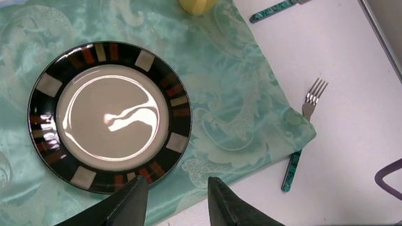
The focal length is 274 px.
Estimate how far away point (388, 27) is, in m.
0.58
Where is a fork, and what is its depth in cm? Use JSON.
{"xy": [292, 167], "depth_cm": 45.3}
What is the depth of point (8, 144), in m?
0.36
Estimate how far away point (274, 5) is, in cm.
51.0
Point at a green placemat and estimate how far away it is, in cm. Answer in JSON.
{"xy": [240, 106], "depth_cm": 45.4}
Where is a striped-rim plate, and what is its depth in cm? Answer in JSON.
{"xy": [111, 116], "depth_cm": 39.6}
